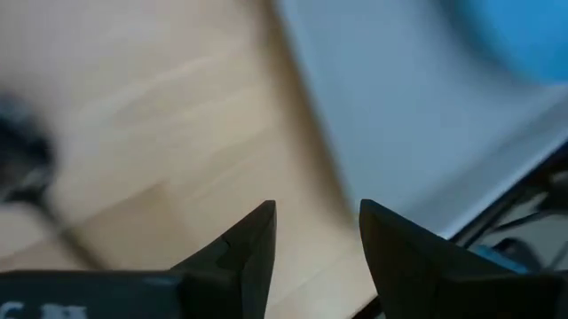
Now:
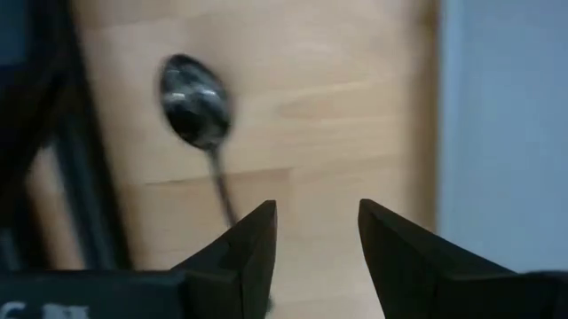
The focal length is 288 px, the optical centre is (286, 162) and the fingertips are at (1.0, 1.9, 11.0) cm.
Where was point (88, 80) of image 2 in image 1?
out of view
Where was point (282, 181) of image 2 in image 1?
[157, 202]
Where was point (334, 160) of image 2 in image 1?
[210, 156]
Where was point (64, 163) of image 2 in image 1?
out of view
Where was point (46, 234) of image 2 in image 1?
out of view
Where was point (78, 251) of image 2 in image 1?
out of view
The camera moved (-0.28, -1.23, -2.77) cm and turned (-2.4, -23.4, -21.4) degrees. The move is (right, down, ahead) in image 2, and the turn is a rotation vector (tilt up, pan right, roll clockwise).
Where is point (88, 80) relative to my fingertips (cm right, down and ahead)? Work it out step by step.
Same point in image 1: out of view, so can't triangulate
Depth by eye: about 16.9 cm
Right of the camera: about -11.8 cm
Down from the camera: about -4.9 cm
Offset = (right, down, depth) - fingertips = (-11.8, -4.9, 16.9) - (1.0, 1.9, 11.0) = (-12.8, -6.8, 5.9) cm
Between the fingers? no
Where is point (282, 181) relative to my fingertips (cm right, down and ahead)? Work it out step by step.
Same point in image 1: (157, 202)
Lens distortion: small
Corrected for the turn = (157, 202) rotated by (2.4, 23.4, 21.4) degrees = (277, 162)
Parallax in y = 162 - 181 = -19 px
Pixels from centre = 162 - 162 = 0 px
Depth = (focal length * move down - pixels from centre * move ahead) / parallax = (288 * (-1.23) - 0 * (-2.77)) / (-19) = (-354.24 - 0) / (-19) = -354.24 / (-19) = 18.6 cm
Right of the camera = (x - centre x) * depth / focal length = (282 - 286) * 18.6 / 288 = -0.3 cm
Down from the camera = (y - centre y) * depth / focal length = (181 - 162) * 18.6 / 288 = 1.2 cm
Offset = (right, down, depth) - fingertips = (-0.3, 1.2, 18.6) - (1.0, 1.9, 11.0) = (-1.3, -0.7, 7.6) cm
Between the fingers? no
